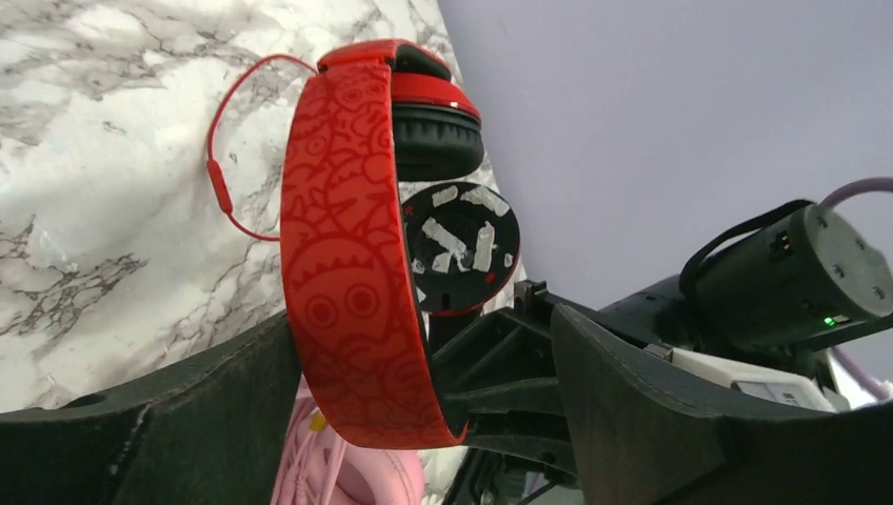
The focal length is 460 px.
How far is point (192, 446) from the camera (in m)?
0.082
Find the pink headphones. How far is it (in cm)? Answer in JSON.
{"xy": [333, 472], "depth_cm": 28.2}
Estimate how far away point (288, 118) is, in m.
0.394
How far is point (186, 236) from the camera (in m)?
0.304
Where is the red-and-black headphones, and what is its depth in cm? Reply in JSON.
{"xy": [385, 123], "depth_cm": 12.7}
